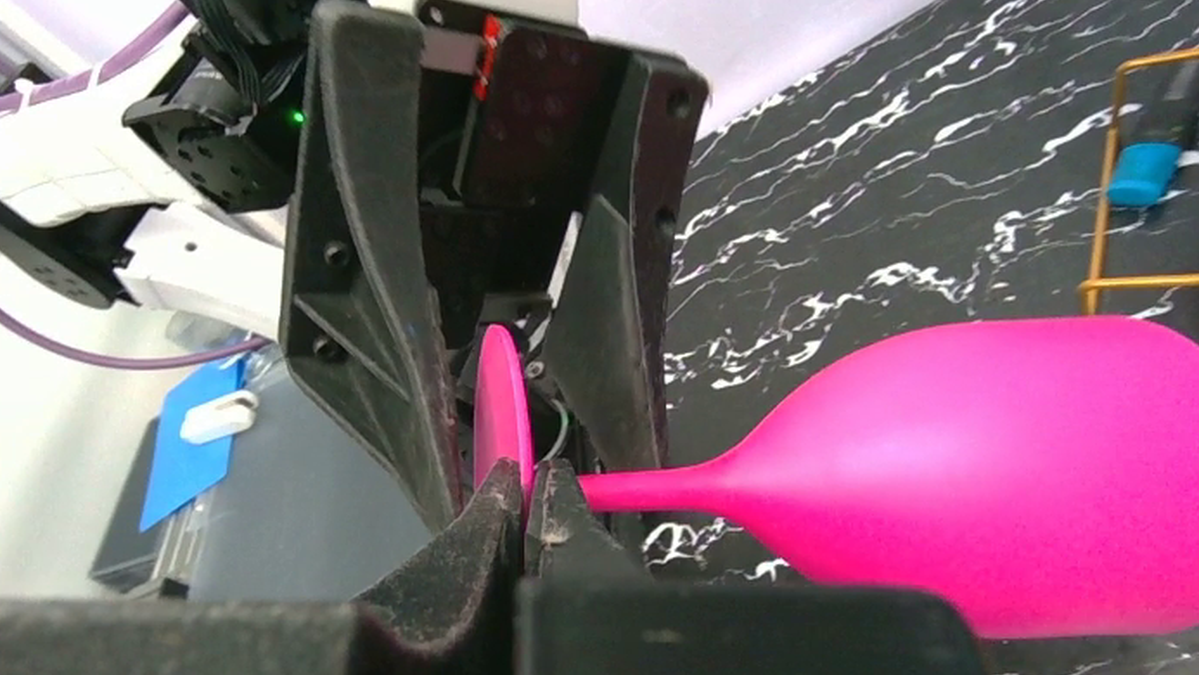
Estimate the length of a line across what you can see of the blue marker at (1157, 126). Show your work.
Actual size ~ 3.1 cm
Edge pixels: (1138, 116), (1189, 144)
Size in pixels = sqrt((1189 - 1138)**2 + (144 - 116)**2) = 58 px
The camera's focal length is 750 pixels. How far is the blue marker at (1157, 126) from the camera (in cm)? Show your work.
Depth = focal length * actual size / size in pixels = 750 * 3.1 / 58 = 40.1 cm
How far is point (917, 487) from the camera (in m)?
0.16
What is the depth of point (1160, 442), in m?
0.15
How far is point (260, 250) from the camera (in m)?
0.48
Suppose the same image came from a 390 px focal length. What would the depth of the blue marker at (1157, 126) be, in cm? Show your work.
Depth = focal length * actual size / size in pixels = 390 * 3.1 / 58 = 20.8 cm
